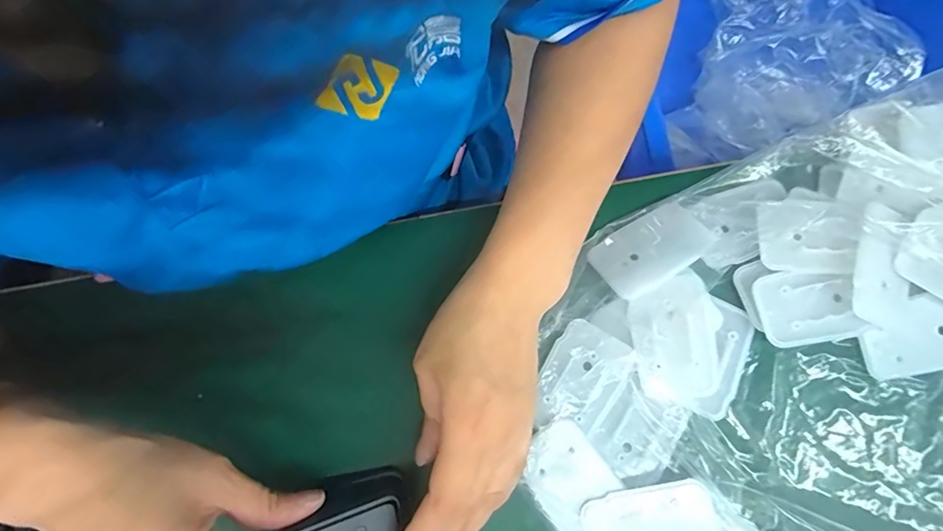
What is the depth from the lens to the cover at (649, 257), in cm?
29.1
